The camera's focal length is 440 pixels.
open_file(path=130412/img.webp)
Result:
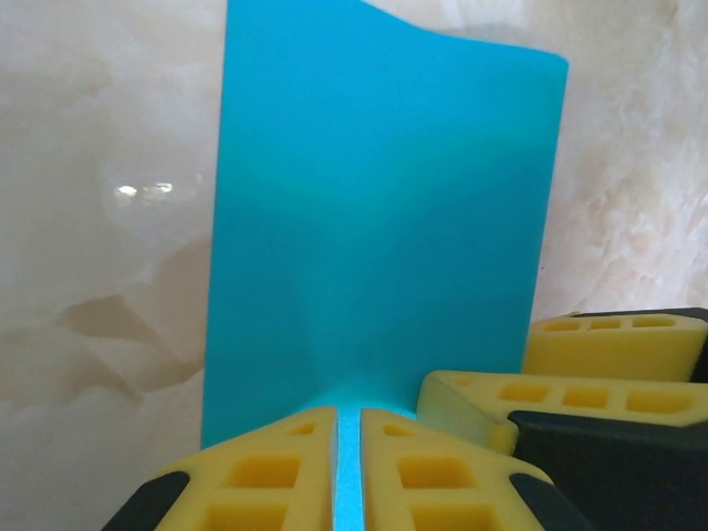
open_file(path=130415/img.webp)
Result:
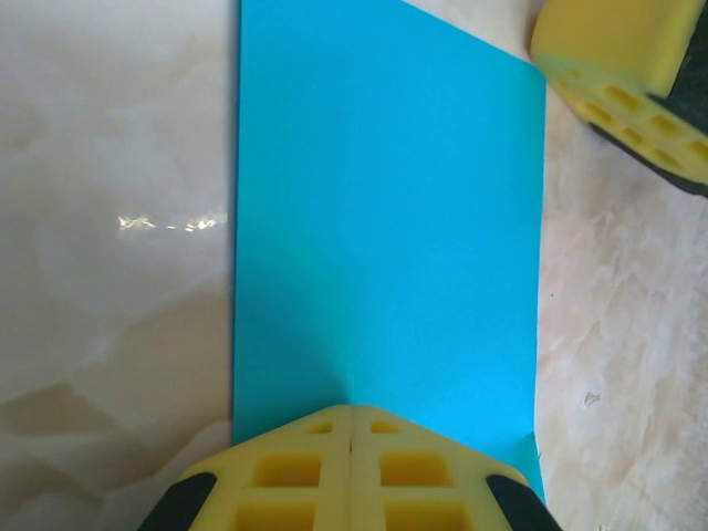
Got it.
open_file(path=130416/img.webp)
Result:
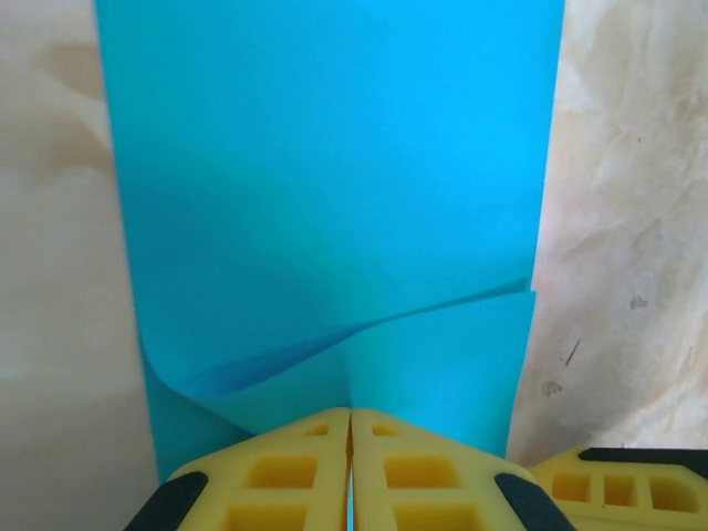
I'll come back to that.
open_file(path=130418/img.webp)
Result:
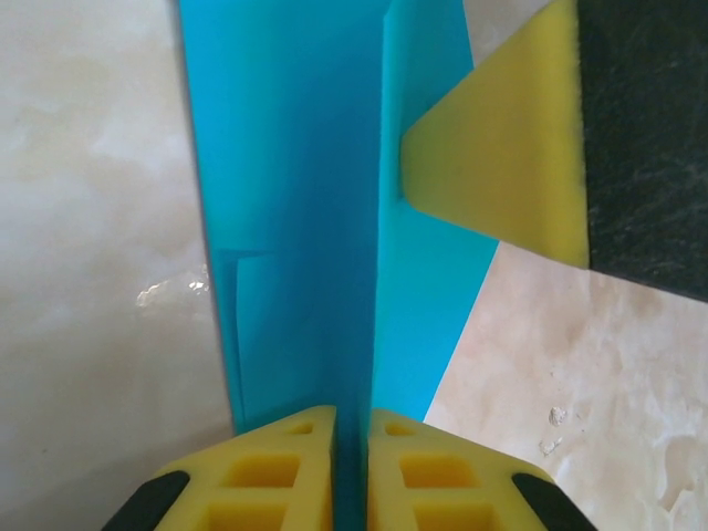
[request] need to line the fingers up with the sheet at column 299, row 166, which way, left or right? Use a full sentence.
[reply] In this image, the sheet at column 299, row 166 sits on the gripper's left.
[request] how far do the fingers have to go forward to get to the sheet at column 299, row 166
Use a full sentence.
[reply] The forward distance from the fingertips along the tool axis to the sheet at column 299, row 166 is 3.1 cm.
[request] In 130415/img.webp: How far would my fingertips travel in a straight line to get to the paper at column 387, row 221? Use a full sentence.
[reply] From the end effector fingertips to the paper at column 387, row 221 it is 4.5 cm.
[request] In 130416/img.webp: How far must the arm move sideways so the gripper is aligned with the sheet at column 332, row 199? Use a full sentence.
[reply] The left-right offset of the sheet at column 332, row 199 with respect to the end effector is 0.3 cm to the left.
